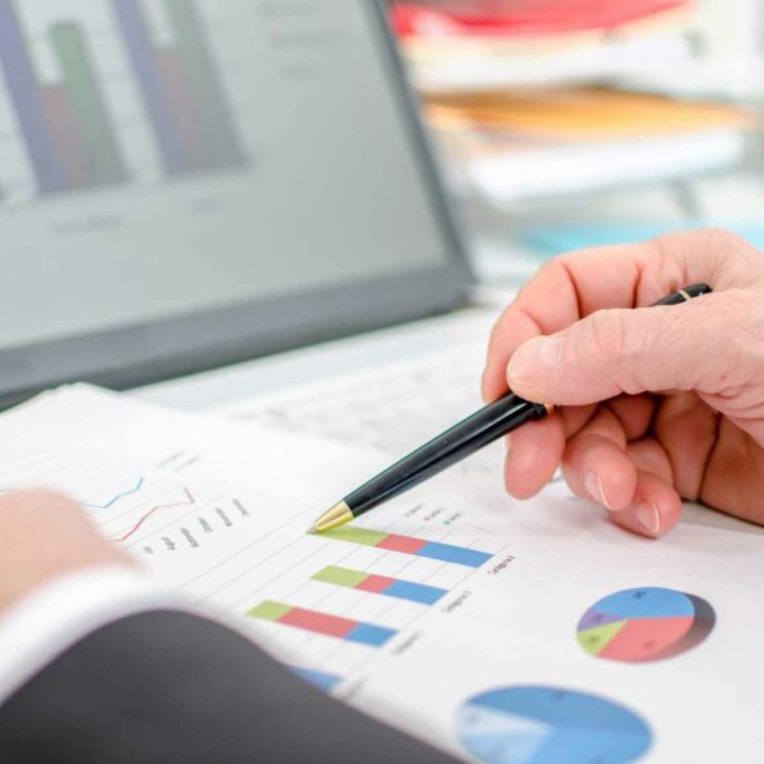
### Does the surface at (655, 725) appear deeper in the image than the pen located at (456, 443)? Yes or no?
No

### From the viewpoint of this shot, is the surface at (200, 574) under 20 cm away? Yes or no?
No

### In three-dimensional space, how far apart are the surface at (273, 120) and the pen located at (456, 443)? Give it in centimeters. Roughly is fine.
24 cm

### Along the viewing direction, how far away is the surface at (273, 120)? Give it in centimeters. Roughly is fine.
64 cm

